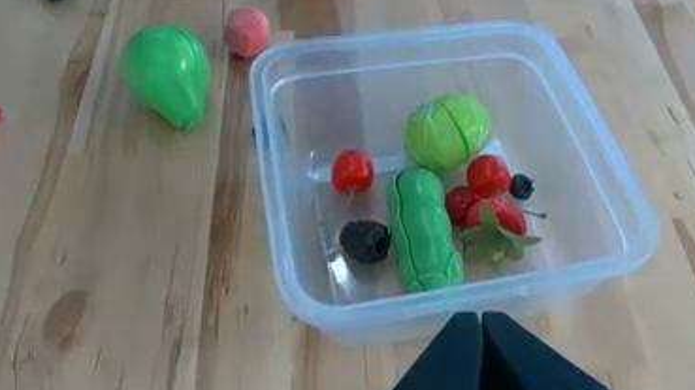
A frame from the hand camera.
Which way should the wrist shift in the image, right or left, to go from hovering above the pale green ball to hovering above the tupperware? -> Right.
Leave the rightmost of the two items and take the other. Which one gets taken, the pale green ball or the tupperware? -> The pale green ball.
